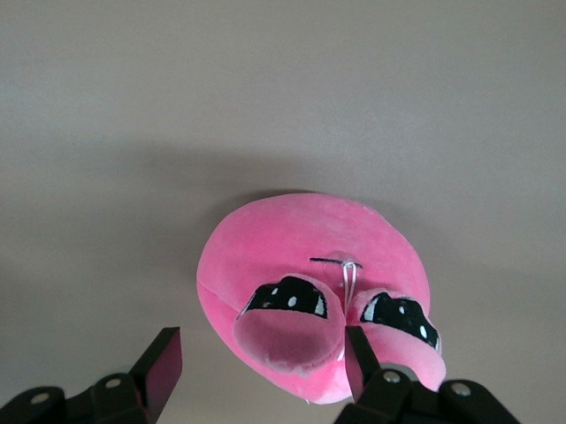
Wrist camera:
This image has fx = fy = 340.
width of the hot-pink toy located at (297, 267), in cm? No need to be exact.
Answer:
17 cm
